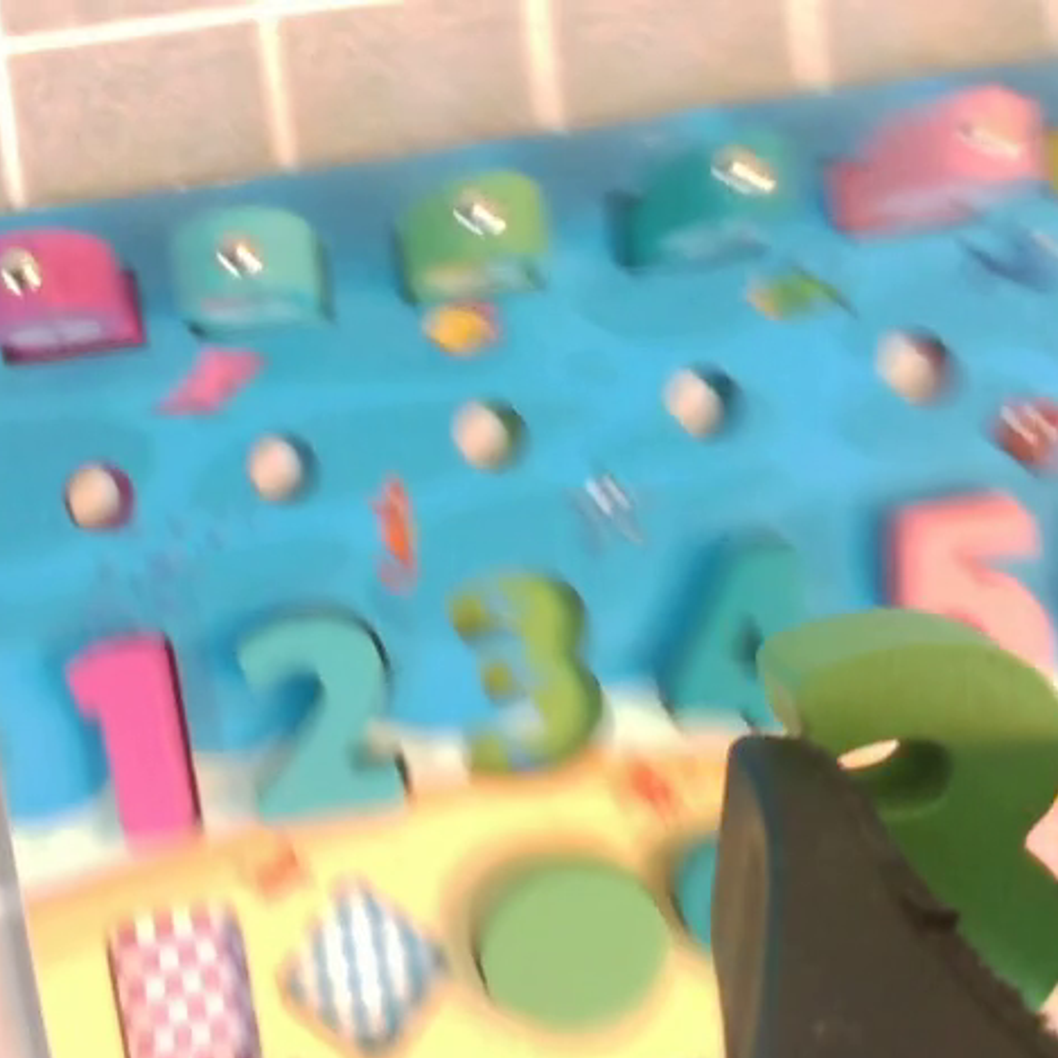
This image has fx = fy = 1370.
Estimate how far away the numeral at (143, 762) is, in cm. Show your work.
Physical size ≈ 3.5 cm
Opposite edges: (113, 642), (161, 835)
Size in pixels = √((161 - 113)² + (835 - 642)²) = 199 px
Distance = focal length × physical size / size in pixels = 1370 × 3.5 / 199 = 24.1 cm
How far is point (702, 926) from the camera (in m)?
0.250
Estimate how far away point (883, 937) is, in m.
0.080
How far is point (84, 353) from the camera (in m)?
0.243
